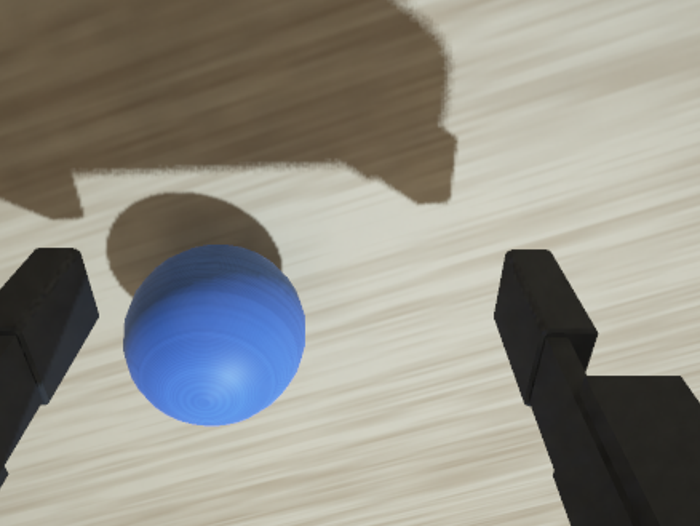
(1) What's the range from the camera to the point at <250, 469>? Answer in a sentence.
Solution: It's about 7.9 inches away.
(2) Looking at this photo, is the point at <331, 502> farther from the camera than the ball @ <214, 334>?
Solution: yes
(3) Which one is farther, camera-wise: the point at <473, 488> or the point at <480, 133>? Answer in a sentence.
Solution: The farther one is the point at <473, 488>.
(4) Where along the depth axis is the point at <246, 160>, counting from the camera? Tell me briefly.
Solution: Maybe 5.2 inches.
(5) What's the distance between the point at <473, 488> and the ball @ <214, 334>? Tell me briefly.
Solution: roughly 5.8 inches
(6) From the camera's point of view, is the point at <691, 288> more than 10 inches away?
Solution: no
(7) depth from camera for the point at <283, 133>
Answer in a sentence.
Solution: It's 5.0 inches away.
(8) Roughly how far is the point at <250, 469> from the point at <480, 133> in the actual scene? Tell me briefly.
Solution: 5.6 inches or so.
